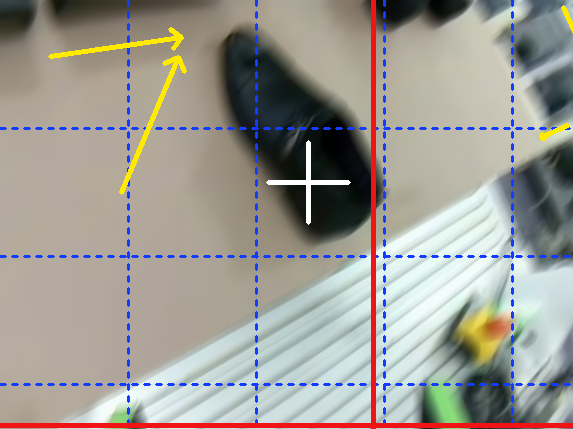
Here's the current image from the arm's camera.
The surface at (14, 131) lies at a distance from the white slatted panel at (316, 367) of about 50.6 centimetres.
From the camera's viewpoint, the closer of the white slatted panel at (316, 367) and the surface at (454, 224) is the white slatted panel at (316, 367).
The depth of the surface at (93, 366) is 41.8 centimetres.
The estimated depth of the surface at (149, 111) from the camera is 51.8 centimetres.
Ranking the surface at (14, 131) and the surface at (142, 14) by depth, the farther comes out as the surface at (142, 14).
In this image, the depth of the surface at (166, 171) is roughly 51.0 centimetres.
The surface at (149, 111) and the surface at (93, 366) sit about 27.0 centimetres from each other.
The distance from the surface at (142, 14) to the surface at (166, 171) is 20.2 centimetres.
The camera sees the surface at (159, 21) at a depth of 55.5 centimetres.
